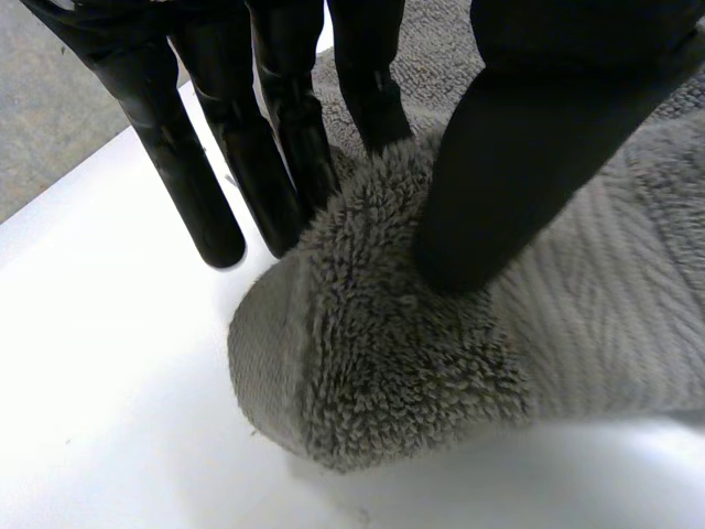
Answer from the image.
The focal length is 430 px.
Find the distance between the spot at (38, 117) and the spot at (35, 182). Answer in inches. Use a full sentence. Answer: The real-world distance between the spot at (38, 117) and the spot at (35, 182) is approximately 3.0 inches.
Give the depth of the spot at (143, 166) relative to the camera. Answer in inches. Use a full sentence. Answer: The distance between the lens and the spot at (143, 166) is 16.0 inches.
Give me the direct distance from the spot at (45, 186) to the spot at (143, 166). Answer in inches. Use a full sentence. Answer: The spot at (45, 186) and the spot at (143, 166) are 8.3 inches apart.
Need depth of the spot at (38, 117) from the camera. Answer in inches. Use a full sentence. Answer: The spot at (38, 117) lies at roughly 19.4 inches from the camera.
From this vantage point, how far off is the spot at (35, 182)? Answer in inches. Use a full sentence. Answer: The range from the camera to the spot at (35, 182) is 20.3 inches.
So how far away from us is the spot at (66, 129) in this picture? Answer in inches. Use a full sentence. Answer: The distance between the lens and the spot at (66, 129) is 20.1 inches.
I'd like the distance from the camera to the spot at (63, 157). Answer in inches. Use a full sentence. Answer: Looking through the camera, the spot at (63, 157) is about 20.5 inches away.
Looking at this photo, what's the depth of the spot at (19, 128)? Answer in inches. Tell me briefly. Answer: The depth at the spot at (19, 128) is 19.2 inches.
